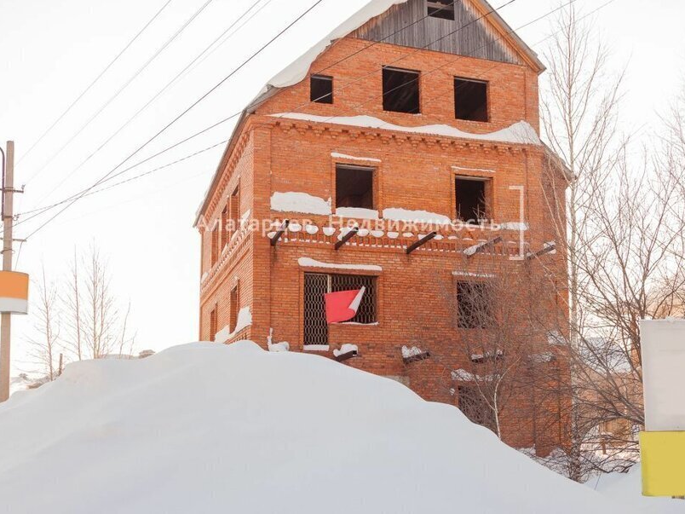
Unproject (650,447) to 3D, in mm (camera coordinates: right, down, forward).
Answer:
(2153, 1336, 5266)

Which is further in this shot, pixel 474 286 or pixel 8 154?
pixel 474 286

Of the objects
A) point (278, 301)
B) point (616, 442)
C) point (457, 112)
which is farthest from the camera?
point (457, 112)

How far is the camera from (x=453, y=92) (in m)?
20.0

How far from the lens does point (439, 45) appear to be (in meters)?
20.1

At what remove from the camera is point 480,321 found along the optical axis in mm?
17541

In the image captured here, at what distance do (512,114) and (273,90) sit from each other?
670 cm

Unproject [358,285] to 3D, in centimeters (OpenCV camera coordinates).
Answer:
(39, 73, 1869)

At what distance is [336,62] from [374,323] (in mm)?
6760

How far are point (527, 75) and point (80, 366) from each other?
55.9 ft

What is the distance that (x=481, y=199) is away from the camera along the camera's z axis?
20.4 meters

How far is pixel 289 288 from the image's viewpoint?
1777 cm

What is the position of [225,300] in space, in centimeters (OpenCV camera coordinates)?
(-345, 128, 2161)

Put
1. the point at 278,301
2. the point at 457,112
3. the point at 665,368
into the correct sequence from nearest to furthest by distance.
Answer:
the point at 665,368 < the point at 278,301 < the point at 457,112

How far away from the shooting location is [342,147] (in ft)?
61.5

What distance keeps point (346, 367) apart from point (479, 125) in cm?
1417

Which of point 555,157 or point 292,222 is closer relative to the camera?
point 555,157

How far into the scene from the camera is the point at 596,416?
12476 millimetres

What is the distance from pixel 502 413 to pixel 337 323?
4.31m

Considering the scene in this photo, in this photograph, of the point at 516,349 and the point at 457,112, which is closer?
the point at 516,349

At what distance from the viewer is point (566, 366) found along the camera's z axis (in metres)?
13.5

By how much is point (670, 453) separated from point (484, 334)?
38.8 ft

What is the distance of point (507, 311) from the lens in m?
16.7
